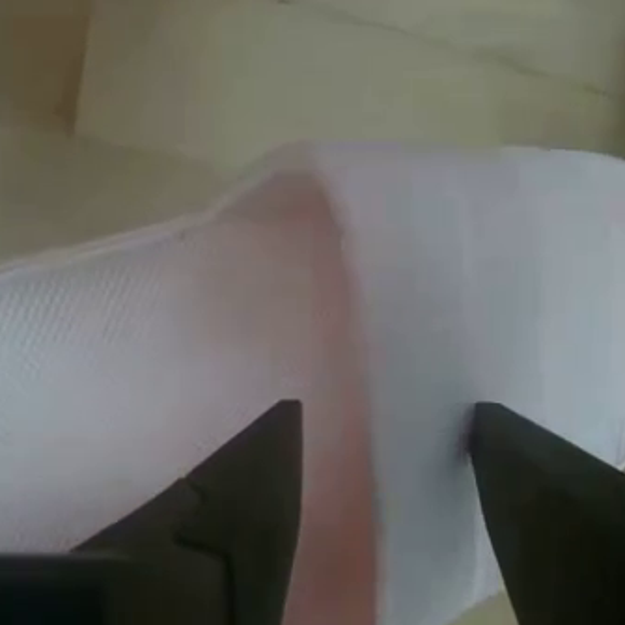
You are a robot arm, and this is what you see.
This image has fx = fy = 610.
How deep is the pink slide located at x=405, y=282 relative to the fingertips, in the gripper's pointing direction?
Looks like 12 mm.
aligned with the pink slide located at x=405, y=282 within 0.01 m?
no
